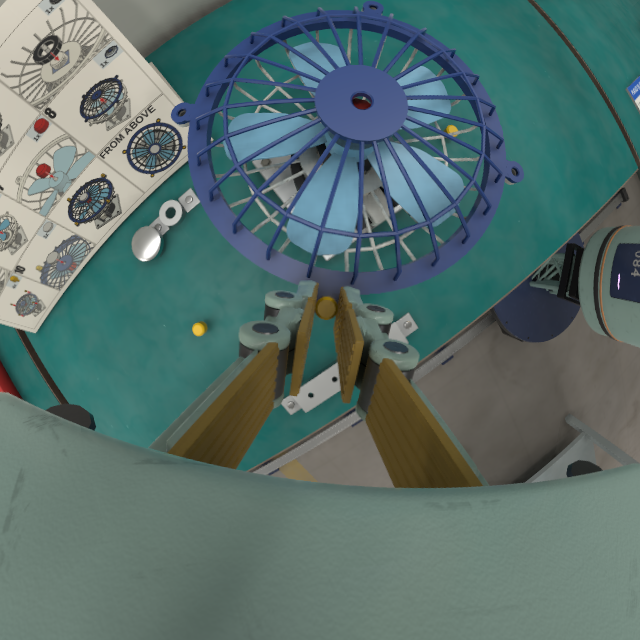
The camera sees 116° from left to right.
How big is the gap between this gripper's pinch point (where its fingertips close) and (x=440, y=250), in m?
0.101

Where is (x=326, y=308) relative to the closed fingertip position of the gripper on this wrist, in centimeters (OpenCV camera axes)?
(0.0, -0.6, 1.3)

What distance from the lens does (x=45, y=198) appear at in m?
0.246

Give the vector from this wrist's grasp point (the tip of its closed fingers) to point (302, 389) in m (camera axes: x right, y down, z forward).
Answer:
(-0.025, 0.087, 0.181)

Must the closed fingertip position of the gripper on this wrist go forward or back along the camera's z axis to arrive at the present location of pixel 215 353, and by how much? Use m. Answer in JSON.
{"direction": "forward", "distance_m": 0.186}

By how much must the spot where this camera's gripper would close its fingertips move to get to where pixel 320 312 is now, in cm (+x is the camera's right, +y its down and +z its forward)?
(-0.4, -0.3, 1.3)

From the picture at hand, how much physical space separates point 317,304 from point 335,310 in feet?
0.042

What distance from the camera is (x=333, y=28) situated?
6.21 inches

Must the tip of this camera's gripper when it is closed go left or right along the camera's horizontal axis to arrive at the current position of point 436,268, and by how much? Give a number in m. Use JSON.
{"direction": "right", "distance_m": 0.083}

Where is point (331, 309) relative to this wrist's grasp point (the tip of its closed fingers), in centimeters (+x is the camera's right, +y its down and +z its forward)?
(0.4, -0.5, 1.3)

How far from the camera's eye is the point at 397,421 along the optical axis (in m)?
0.101

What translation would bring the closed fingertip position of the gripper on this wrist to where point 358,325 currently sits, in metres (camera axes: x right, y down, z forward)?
(0.014, 0.004, -0.052)

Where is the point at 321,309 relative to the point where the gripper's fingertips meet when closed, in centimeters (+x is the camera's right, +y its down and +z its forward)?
(-0.3, -0.5, 1.3)

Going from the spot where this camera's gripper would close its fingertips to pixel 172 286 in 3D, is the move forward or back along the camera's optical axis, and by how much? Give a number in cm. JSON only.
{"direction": "forward", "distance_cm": 16.9}

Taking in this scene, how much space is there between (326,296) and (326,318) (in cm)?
1.5

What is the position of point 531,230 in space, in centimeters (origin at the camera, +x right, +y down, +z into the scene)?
(29.4, -12.5, 35.9)

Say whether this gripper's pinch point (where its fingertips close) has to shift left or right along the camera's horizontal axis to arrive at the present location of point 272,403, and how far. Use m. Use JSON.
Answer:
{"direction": "left", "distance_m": 0.023}

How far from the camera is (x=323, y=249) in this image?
234 mm

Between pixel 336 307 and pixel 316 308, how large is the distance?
14 mm

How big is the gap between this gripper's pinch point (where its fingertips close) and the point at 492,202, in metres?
0.162
